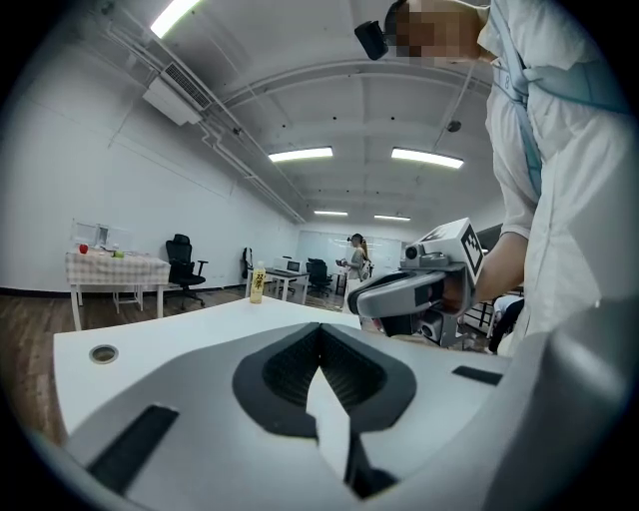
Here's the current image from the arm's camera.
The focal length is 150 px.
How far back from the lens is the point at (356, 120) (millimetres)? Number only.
2179
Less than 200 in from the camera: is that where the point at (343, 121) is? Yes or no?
Yes
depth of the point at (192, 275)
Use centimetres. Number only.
204.8
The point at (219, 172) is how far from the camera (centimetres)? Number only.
266.3
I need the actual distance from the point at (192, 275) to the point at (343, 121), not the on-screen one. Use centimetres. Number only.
383.0
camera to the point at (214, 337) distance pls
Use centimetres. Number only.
34.3
